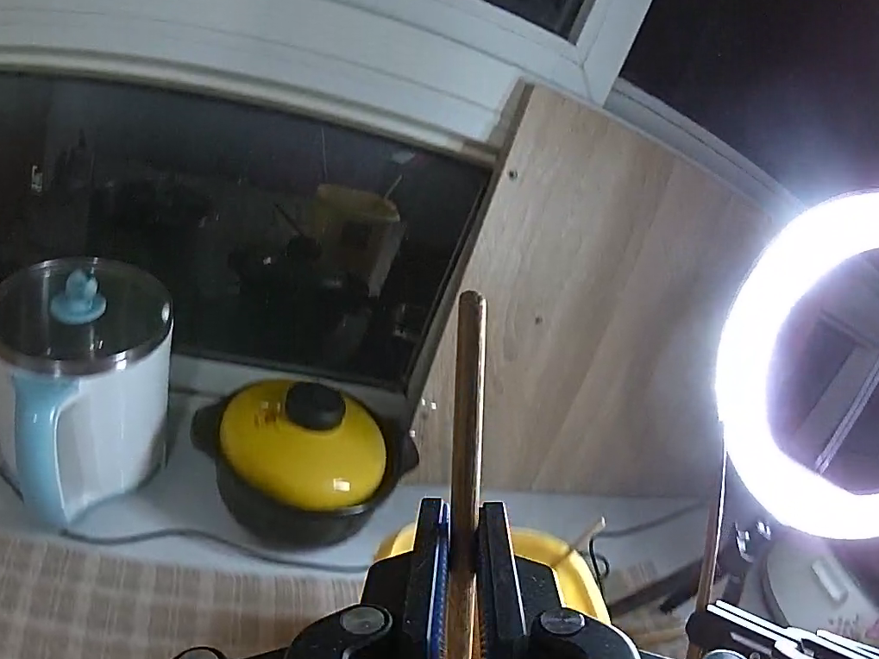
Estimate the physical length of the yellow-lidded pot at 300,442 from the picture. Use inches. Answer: 5.6in
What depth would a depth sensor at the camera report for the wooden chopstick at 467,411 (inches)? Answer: 4.7in
